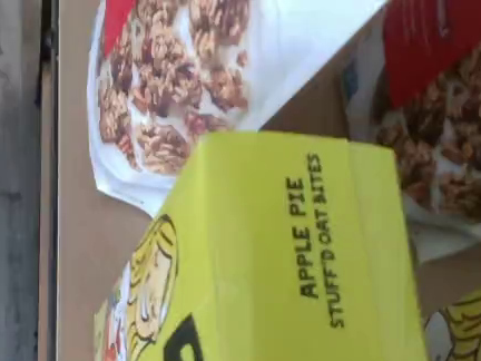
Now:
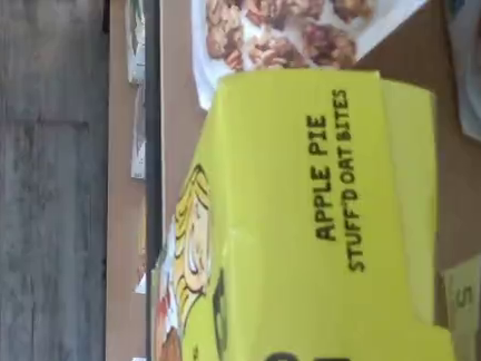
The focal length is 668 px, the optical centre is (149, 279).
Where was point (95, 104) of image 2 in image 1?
[28, 175]
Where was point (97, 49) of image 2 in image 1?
[30, 122]
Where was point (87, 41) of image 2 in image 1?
[20, 115]
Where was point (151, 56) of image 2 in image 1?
[53, 137]
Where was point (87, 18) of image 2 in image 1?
[20, 92]
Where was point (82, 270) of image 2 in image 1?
[14, 343]
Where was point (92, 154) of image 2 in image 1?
[25, 225]
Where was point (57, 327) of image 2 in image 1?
out of view
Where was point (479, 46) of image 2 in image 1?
[370, 130]
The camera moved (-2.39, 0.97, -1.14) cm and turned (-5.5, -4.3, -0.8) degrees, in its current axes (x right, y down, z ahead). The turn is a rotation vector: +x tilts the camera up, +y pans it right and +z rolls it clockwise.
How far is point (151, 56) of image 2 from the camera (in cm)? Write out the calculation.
In image 1: (53, 137)
Lens distortion: small
With the camera's turn undone = (53, 137) rotated by (5.5, 4.3, 0.8) degrees = (104, 69)
Shift in x = 104 - 151 = -47 px
Pixels from centre = 104 - 149 = -45 px
Depth = (focal length * move right - pixels from centre * move ahead) / shift = (668 * (-2.39) - (-45) * (-1.14)) / (-47) = (-1596.52 - 51.3) / (-47) = -1647.82 / (-47) = 35.1 cm
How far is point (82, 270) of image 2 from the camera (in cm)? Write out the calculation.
In image 1: (14, 343)
Lens distortion: small
With the camera's turn undone = (14, 343) rotated by (5.5, 4.3, 0.8) degrees = (66, 277)
Shift in x = 66 - 82 = -16 px
Pixels from centre = 66 - 149 = -83 px
Depth = (focal length * move right - pixels from centre * move ahead) / shift = (668 * (-2.39) - (-83) * (-1.14)) / (-16) = (-1596.52 - 94.62) / (-16) = -1691.14 / (-16) = 105.7 cm
